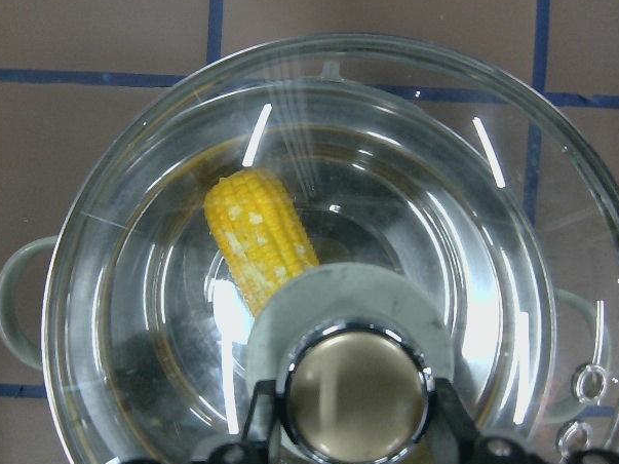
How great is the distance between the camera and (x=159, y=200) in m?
0.22

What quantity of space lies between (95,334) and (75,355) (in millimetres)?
12

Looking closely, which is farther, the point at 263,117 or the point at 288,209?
the point at 288,209

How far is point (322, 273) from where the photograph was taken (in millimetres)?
154

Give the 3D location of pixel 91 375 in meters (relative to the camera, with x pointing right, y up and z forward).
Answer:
(-0.092, -0.061, 0.203)

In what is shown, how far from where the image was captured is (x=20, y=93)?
35.2 centimetres

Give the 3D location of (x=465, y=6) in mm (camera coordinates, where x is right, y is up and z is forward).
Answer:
(114, 165, 347)

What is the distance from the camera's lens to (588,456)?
104 mm

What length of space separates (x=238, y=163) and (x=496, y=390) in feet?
0.55

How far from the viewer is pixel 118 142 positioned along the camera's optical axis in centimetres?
18.5

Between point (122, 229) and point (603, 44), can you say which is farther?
point (603, 44)

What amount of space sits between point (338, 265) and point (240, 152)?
3.89 inches

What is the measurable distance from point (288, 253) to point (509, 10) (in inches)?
9.83

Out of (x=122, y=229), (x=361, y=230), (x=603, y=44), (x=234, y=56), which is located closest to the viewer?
(x=234, y=56)

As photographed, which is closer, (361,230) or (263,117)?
(263,117)

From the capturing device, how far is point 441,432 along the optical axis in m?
0.13

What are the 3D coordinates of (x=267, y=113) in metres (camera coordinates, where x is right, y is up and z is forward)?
(-0.019, 0.053, 0.212)

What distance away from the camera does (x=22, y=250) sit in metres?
0.24

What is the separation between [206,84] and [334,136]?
0.07 meters

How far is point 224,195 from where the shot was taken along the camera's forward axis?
0.26 m

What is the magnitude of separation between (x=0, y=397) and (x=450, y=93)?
408 mm

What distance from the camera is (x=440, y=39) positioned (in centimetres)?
34.9

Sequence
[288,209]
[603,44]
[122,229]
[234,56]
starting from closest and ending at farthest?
[234,56] → [122,229] → [288,209] → [603,44]
